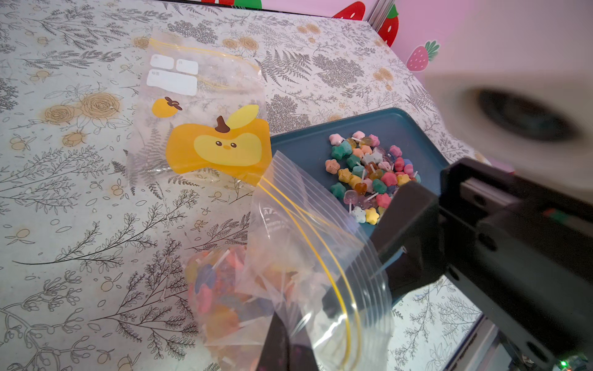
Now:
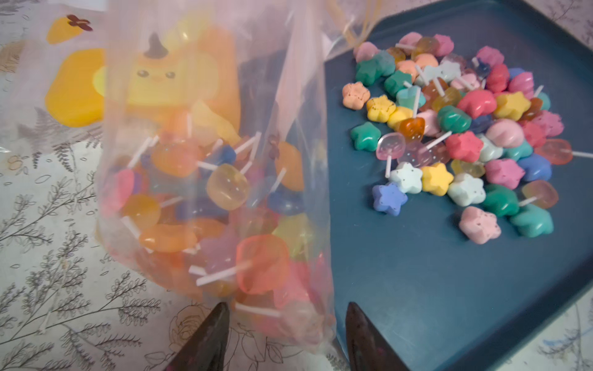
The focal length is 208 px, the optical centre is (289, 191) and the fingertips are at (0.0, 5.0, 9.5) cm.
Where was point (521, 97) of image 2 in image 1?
[407, 177]
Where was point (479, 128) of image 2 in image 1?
[390, 191]
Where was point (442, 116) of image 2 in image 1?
[374, 184]
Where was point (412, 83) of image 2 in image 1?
[360, 162]
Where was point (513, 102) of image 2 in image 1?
[404, 179]
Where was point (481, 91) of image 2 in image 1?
[391, 172]
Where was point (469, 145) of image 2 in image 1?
[385, 200]
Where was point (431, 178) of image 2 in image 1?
[369, 215]
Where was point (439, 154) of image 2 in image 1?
[373, 203]
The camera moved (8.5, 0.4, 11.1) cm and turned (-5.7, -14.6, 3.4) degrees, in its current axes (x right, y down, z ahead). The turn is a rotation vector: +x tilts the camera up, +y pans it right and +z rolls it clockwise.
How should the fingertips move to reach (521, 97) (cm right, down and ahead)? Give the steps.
Same point in image 1: (407, 177)
Lens distortion: small, but non-square pixels can throw off triangulation
Depth ≈ 16.8 cm
Right of the camera ≈ 18.8 cm
Down from the camera ≈ -7.2 cm
Offset = (right, down, depth) − fingertips = (18.8, -7.2, 16.8) − (0.0, 5.0, 9.5) = (18.8, -12.2, 7.3) cm
Between the fingers? no
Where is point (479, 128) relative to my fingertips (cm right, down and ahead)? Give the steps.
Same point in image 1: (390, 191)
Lens distortion: small, but non-square pixels can throw off triangulation
Depth ≈ 16.2 cm
Right of the camera ≈ 14.9 cm
Down from the camera ≈ -4.7 cm
Offset = (right, down, depth) − fingertips = (14.9, -4.7, 16.2) − (0.0, 5.0, 9.5) = (14.9, -9.7, 6.7) cm
Between the fingers? no
